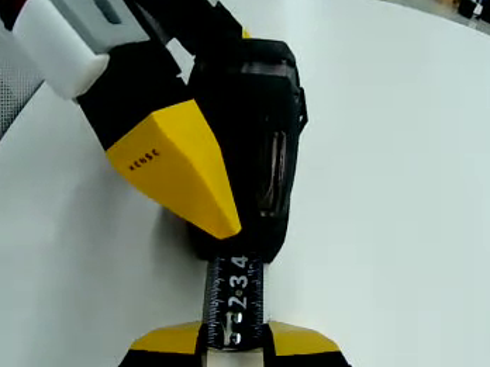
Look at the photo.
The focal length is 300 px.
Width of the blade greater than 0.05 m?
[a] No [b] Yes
[a]
